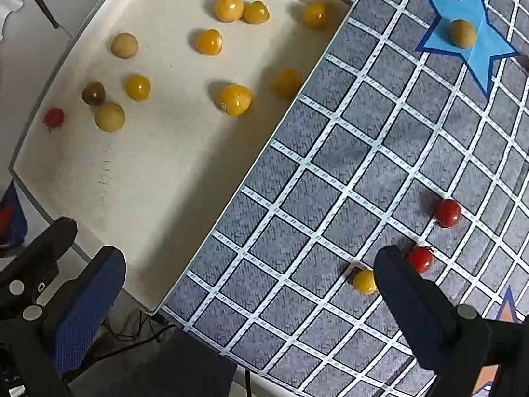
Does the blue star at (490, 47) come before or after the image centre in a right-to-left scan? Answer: before
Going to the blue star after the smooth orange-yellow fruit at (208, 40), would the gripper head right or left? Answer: right
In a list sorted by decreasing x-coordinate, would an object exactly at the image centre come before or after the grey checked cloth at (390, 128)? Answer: after
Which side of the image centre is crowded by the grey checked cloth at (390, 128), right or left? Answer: right
